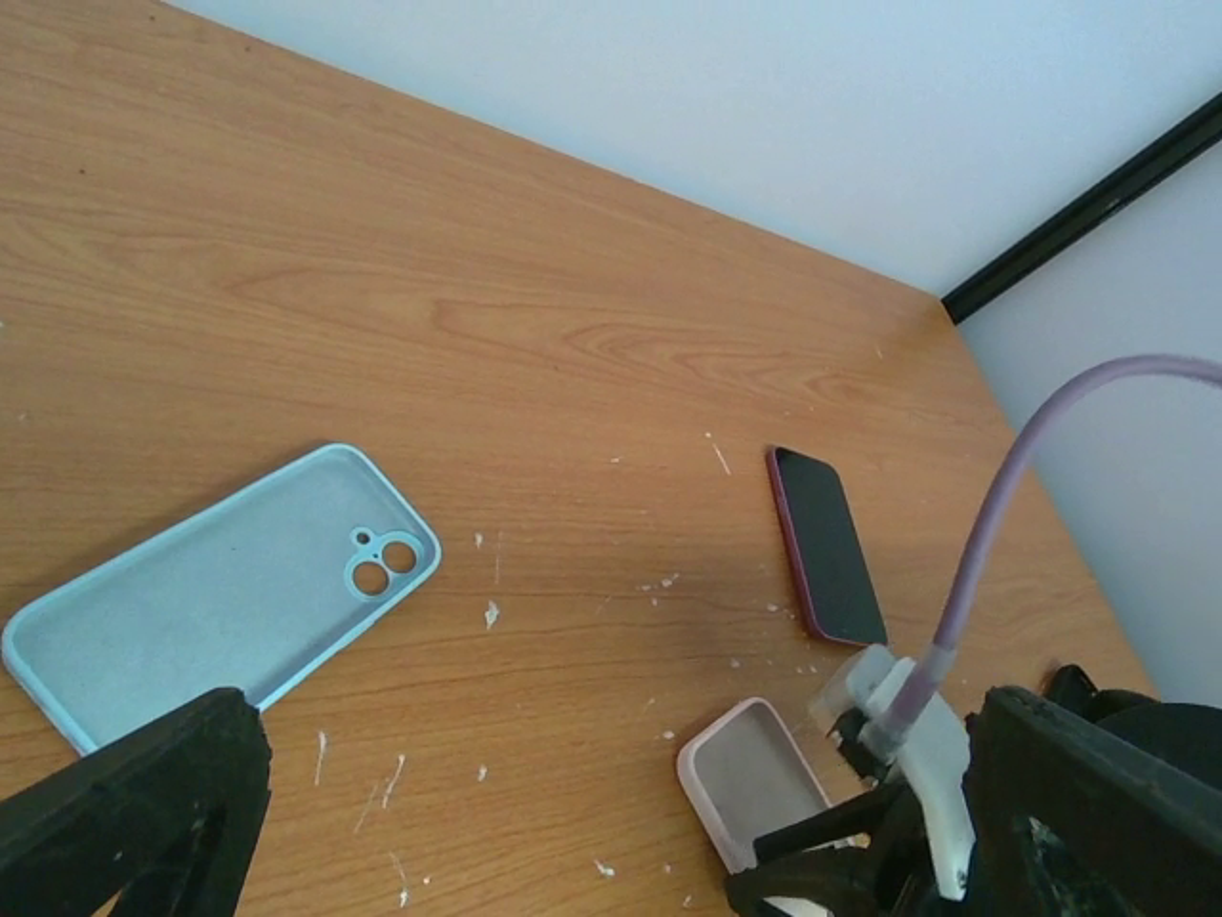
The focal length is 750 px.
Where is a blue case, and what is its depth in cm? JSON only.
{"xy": [210, 593], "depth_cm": 28.6}
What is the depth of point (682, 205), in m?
0.663
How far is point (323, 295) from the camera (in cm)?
39.1
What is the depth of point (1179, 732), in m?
0.199
